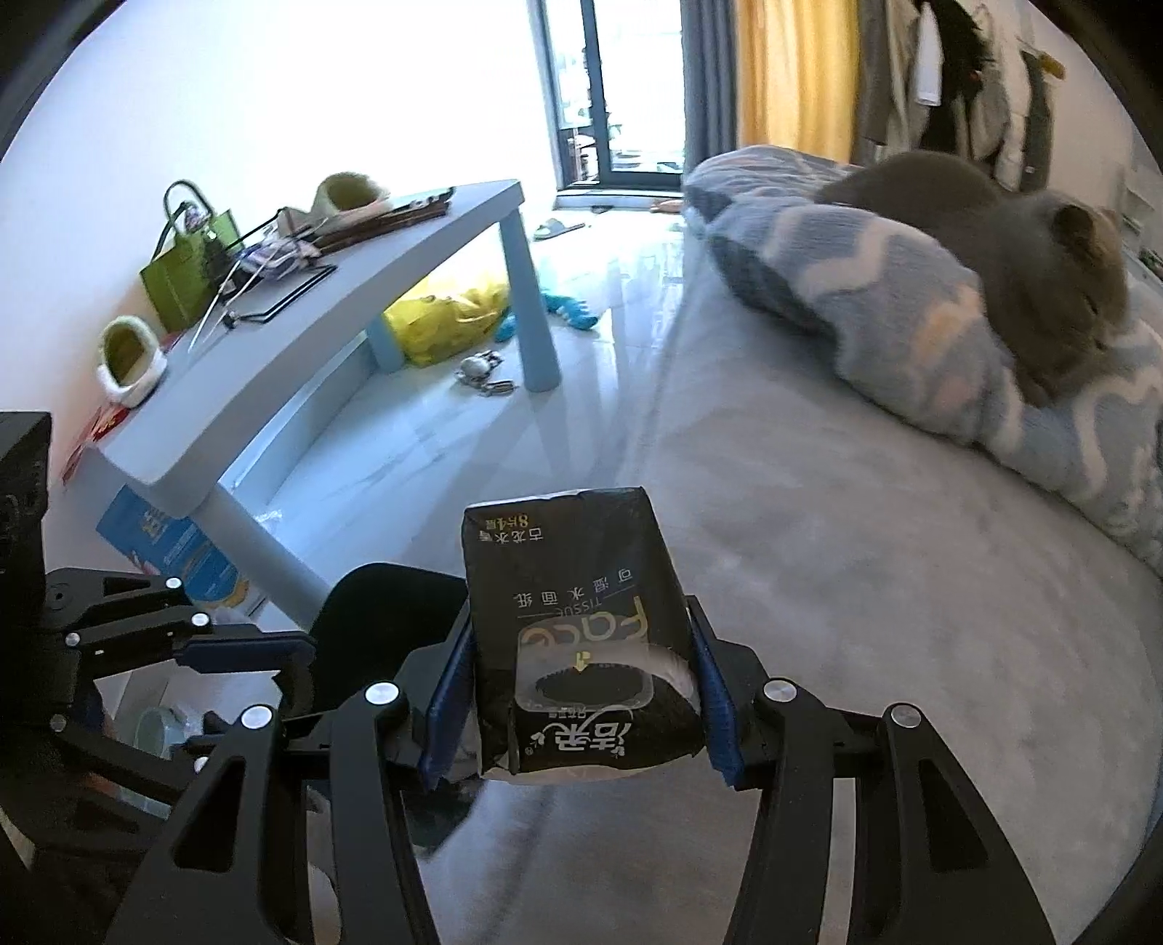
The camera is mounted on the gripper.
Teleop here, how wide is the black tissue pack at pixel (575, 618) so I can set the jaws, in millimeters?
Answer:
About 51 millimeters
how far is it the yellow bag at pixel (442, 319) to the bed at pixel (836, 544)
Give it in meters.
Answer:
About 1.058 meters
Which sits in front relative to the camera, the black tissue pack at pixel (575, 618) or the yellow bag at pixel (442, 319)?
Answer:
The black tissue pack
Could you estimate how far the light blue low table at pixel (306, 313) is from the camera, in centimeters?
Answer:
About 37.4 centimeters
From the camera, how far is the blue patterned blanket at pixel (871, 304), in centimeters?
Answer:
About 17.0 centimeters
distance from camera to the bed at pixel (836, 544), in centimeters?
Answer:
About 16.6 centimeters
